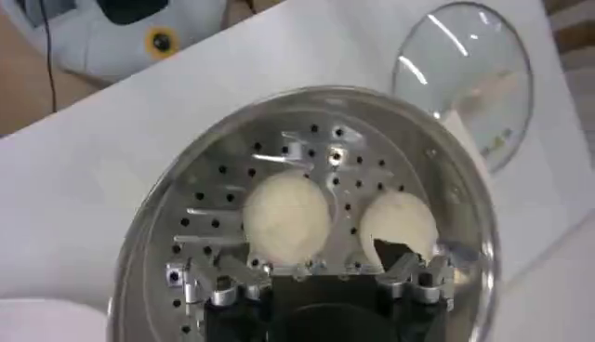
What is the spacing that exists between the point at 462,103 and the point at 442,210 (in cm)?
25.4

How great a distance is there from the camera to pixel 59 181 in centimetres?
34.4

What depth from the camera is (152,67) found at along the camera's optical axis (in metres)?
0.372

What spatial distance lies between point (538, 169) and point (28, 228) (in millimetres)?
788

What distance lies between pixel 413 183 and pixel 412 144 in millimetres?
46

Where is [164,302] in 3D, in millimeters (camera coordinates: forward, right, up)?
(242, -109, -102)

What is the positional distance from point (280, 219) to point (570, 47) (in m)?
1.824

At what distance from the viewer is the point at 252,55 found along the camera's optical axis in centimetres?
40.5

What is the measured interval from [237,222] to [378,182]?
0.142 meters

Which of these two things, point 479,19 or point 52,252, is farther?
point 479,19

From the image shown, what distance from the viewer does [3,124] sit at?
873mm

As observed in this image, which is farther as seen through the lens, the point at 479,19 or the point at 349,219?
the point at 479,19

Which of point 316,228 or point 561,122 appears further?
point 561,122

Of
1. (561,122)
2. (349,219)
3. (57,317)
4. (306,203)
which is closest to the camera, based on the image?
(306,203)

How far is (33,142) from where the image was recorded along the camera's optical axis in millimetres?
335

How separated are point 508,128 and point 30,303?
2.308 ft

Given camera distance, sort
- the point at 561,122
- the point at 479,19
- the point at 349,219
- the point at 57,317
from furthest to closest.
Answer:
the point at 561,122, the point at 479,19, the point at 57,317, the point at 349,219

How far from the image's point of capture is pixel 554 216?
579 mm

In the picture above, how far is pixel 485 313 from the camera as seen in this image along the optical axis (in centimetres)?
25.3

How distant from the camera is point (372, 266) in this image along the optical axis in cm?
29.6

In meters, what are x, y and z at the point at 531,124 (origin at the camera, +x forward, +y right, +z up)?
(0.550, 0.425, 0.093)

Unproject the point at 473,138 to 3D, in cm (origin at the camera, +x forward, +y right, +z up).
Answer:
(48.8, 28.2, 5.9)

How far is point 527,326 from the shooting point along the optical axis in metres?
0.478
